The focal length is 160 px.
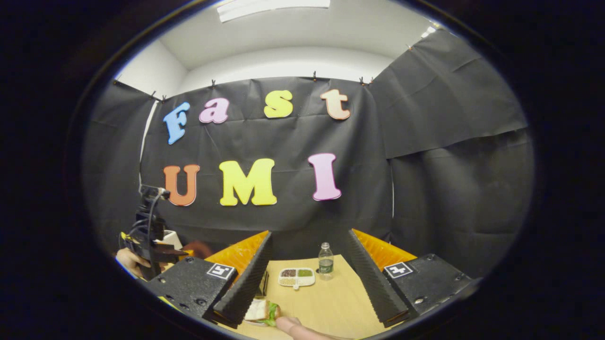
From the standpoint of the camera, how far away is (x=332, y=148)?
36.83 inches

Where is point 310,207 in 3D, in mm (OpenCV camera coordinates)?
(35, 227, 879)

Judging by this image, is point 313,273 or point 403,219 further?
point 403,219

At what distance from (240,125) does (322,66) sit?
952 mm

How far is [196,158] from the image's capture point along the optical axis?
83.0 cm

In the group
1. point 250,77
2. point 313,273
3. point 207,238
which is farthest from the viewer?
point 250,77

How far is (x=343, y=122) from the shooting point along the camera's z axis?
0.973 metres

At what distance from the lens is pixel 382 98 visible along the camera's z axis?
88.0cm

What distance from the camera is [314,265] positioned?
0.676m

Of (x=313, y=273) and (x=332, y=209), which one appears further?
(x=332, y=209)

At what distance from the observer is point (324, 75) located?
1029mm

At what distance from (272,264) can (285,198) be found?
0.452 meters

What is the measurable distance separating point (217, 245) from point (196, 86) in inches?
55.11

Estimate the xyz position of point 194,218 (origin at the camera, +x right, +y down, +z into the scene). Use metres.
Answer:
(-0.702, 0.326, 0.743)

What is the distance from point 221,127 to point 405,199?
4.290 ft

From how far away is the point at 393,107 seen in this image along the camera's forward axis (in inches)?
31.16

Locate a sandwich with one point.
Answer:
(263,312)

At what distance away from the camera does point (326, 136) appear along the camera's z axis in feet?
3.128
